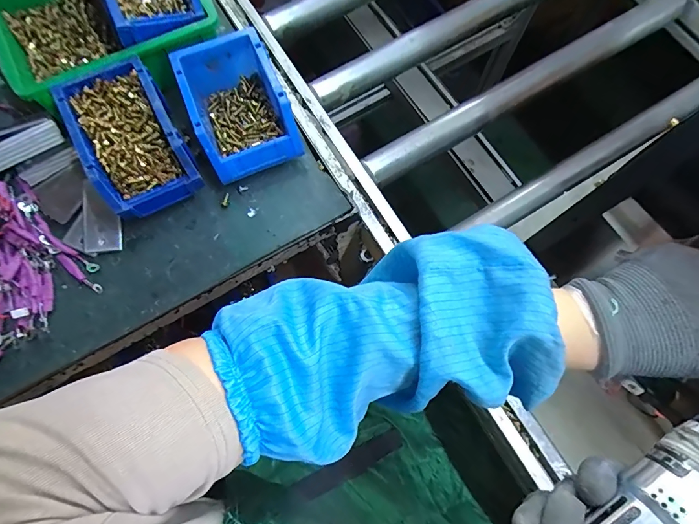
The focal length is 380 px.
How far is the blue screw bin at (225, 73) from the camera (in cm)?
46.6
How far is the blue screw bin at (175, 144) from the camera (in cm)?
45.1
